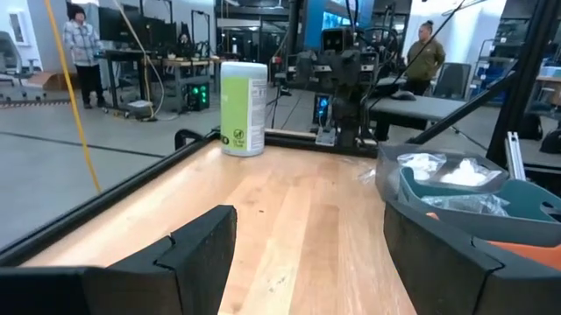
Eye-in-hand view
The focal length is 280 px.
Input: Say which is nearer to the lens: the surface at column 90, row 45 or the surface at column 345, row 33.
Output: The surface at column 345, row 33
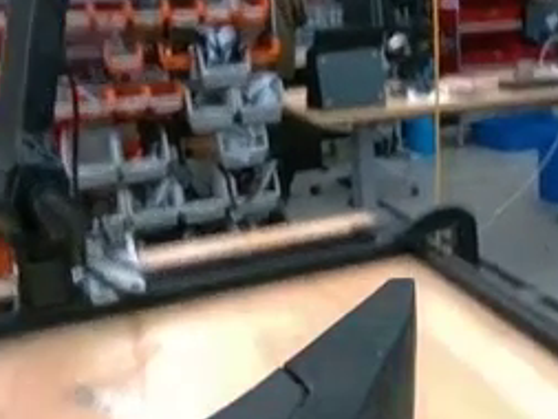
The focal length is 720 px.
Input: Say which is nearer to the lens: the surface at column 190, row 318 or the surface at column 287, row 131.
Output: The surface at column 190, row 318
